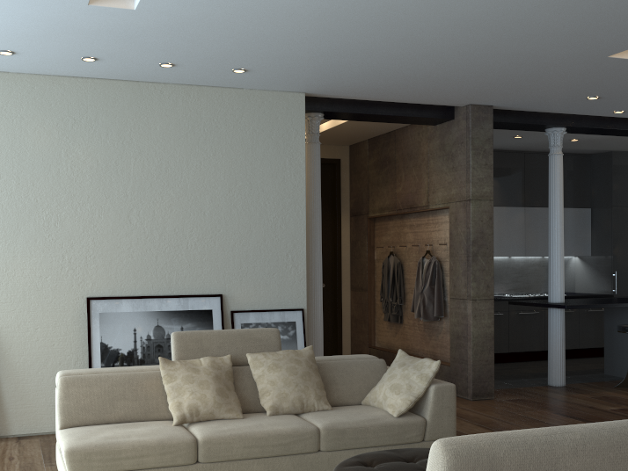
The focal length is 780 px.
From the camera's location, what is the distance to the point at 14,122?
20.9 feet

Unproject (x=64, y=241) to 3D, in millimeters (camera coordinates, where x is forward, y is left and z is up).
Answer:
(6467, 2091, -48)

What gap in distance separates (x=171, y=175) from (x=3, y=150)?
1.39 metres

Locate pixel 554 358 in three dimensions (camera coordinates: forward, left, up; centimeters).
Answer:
(881, -270, -138)

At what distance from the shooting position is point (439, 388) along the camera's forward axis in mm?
5231

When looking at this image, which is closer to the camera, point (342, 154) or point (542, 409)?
point (542, 409)

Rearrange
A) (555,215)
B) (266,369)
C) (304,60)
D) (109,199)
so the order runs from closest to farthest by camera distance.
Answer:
(266,369) < (304,60) < (109,199) < (555,215)

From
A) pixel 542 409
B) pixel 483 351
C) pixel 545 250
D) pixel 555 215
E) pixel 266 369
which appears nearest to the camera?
pixel 266 369

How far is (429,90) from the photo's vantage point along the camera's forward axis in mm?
7307

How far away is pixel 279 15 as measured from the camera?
5038mm

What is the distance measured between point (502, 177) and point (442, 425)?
6.69 m

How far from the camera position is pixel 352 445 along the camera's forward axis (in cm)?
497

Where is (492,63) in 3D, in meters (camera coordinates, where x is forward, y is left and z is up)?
(6.37, -1.42, 1.37)

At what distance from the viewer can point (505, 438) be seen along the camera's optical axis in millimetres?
2129

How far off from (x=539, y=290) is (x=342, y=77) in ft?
21.2

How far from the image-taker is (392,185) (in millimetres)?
9520

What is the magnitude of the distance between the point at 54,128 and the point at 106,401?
8.59ft

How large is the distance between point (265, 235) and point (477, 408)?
8.64ft

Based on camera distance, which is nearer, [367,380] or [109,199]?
[367,380]

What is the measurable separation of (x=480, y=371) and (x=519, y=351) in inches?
124

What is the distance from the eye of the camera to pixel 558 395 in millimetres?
8170

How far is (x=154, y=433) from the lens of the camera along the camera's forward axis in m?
4.64
